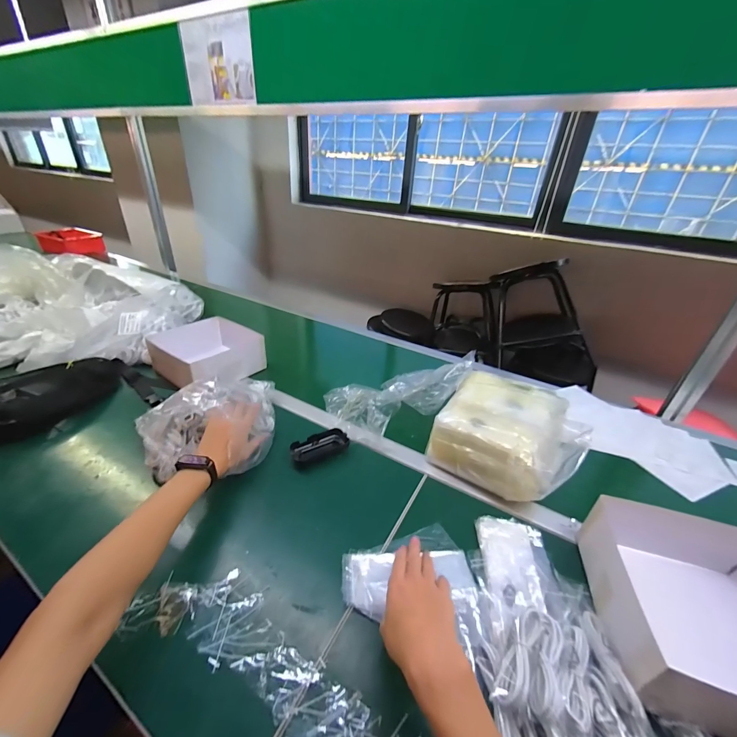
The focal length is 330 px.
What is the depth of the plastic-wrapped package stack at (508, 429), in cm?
62.2
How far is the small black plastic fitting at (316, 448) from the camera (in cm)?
64.5
